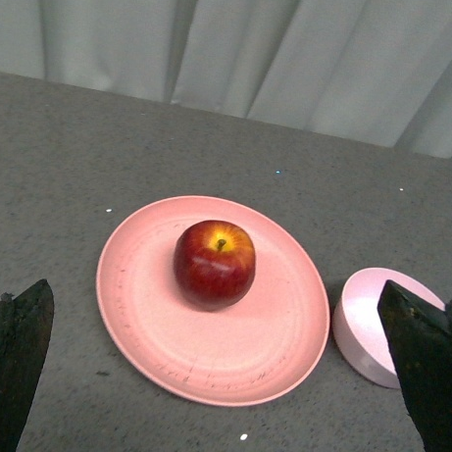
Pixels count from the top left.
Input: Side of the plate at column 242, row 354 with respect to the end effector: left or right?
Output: right
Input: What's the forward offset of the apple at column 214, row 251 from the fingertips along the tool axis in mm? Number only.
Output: 202
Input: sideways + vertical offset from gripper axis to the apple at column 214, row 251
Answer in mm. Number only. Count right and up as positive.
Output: 23, -124
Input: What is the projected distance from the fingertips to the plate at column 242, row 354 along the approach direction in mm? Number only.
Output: 172
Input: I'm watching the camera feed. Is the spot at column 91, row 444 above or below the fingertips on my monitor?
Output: below
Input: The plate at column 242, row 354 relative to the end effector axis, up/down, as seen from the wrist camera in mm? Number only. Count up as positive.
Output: -218
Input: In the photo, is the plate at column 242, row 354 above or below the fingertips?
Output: below
